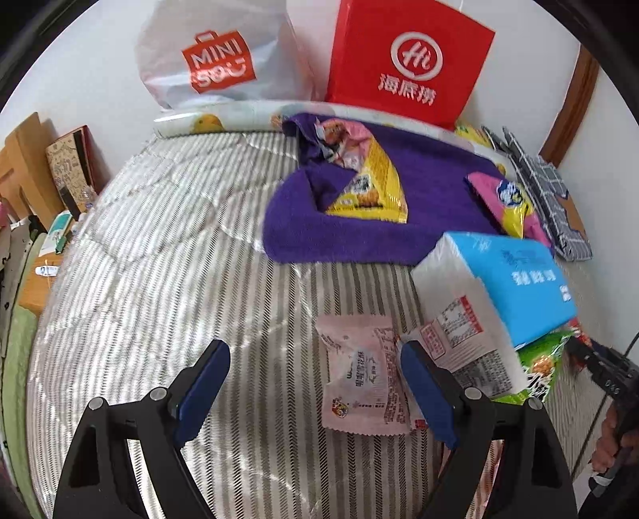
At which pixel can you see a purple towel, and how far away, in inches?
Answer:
<399, 236>, 7 in
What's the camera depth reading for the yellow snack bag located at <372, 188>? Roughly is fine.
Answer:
7 in
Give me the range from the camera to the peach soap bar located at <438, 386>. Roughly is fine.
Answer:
not visible
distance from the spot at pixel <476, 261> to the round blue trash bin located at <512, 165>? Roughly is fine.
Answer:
not in this picture
